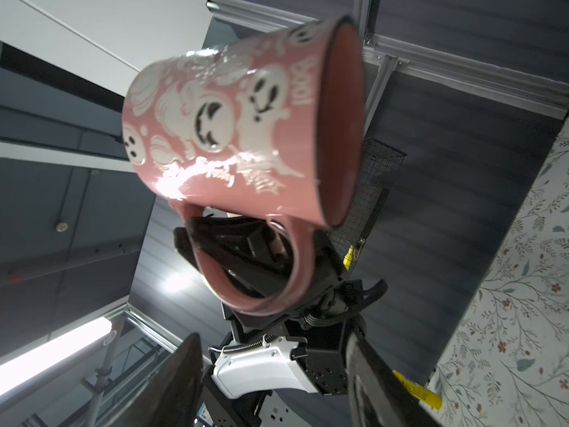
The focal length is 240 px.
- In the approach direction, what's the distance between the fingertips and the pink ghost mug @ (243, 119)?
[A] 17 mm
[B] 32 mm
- B
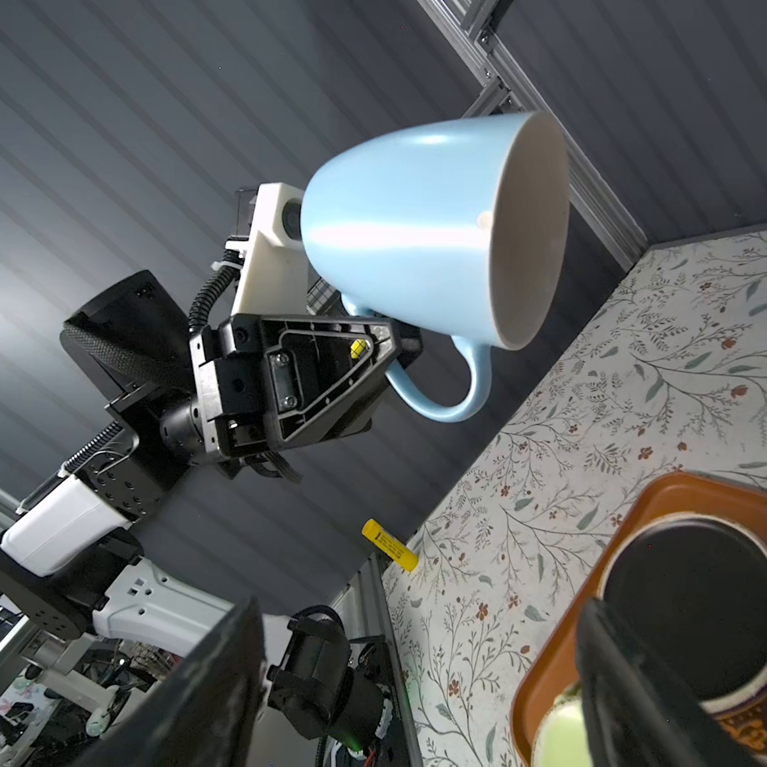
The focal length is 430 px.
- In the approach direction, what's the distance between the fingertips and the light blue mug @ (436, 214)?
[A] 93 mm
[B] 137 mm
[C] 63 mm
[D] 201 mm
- A
